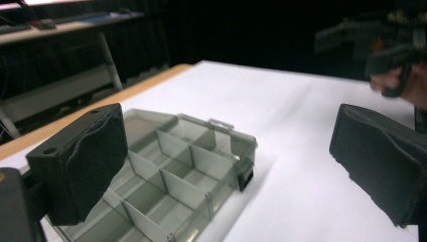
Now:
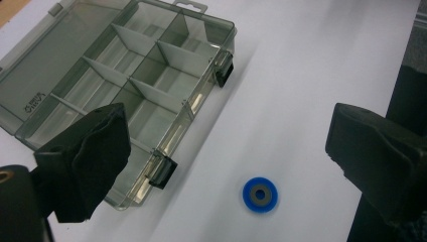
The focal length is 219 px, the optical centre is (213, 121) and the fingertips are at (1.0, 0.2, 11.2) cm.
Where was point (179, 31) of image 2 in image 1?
[208, 143]
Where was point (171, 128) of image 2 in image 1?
[188, 220]
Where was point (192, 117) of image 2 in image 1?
[211, 215]
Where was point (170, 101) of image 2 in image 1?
[194, 194]
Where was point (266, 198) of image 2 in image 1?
out of view
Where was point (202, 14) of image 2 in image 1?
[230, 130]
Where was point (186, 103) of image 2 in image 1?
[209, 195]
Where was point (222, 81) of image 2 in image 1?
[242, 185]
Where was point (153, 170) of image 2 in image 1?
out of view
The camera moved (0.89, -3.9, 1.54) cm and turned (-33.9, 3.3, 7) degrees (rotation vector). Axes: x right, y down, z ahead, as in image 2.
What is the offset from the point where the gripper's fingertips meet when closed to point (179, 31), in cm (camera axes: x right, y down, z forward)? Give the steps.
Match in image 1: (208, 143)
Lens distortion: small
Without the rotation = (208, 143) rotated by (33.9, -3.3, -7) degrees = (188, 5)
Parallax in y = 5 - 31 = -26 px
Pixels from centre = 5 - 121 = -116 px
Depth = (focal length × move down - pixels from centre × move ahead) / parallax = (219 × (-3.9) - (-116) × 1.54) / (-26) = (-854.1 - (-178.64)) / (-26) = -675.46 / (-26) = 26.0 cm
Right of the camera = (x - centre x) × depth / focal length = (179 - 213) × 26.0 / 219 = -4.0 cm
Down from the camera = (y - centre y) × depth / focal length = (31 - 121) × 26.0 / 219 = -10.7 cm
From the fingertips = (right, down, depth) - fingertips = (-4.0, -10.7, 26.0) - (1.0, 0.2, 11.2) = (-5.0, -10.9, 14.8) cm
Is that point where the fingertips would close? no
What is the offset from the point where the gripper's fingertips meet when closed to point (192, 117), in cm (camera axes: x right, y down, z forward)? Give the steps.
Match in image 1: (211, 215)
Lens distortion: small
Without the rotation = (211, 215) rotated by (33.9, -3.3, -7) degrees = (202, 80)
Parallax in y = 80 - 117 = -37 px
Pixels from centre = 80 - 121 = -41 px
Depth = (focal length × move down - pixels from centre × move ahead) / parallax = (219 × (-3.9) - (-41) × 1.54) / (-37) = (-854.1 - (-63.14)) / (-37) = -790.96 / (-37) = 21.4 cm
Right of the camera = (x - centre x) × depth / focal length = (192 - 213) × 21.4 / 219 = -2.1 cm
Down from the camera = (y - centre y) × depth / focal length = (117 - 121) × 21.4 / 219 = -0.4 cm
From the fingertips = (right, down, depth) - fingertips = (-2.1, -0.4, 21.4) - (1.0, 0.2, 11.2) = (-3.1, -0.6, 10.2) cm
Is that point where the fingertips would close? no
